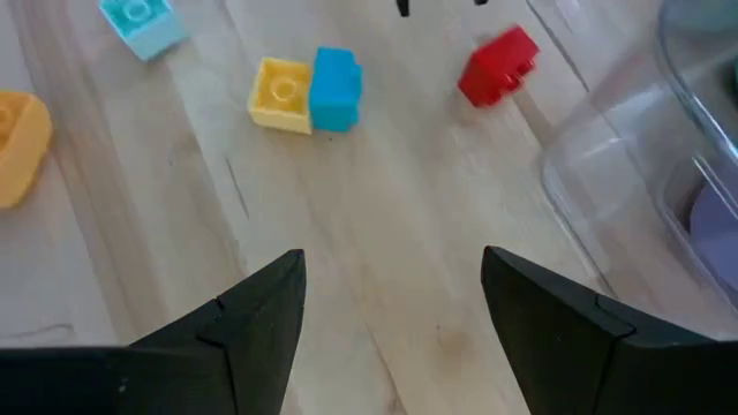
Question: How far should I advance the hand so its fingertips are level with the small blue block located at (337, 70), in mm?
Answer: About 108 millimetres.

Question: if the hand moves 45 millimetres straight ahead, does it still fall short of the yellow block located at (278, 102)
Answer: Yes.

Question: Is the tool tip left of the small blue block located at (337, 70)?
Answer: No.

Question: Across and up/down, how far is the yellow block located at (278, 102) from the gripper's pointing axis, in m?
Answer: The sideways and vertical offset from the gripper's axis to the yellow block located at (278, 102) is 0.057 metres to the left and 0.038 metres up.

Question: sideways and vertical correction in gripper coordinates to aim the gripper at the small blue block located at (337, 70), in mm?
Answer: It's 26 millimetres to the left and 53 millimetres up.

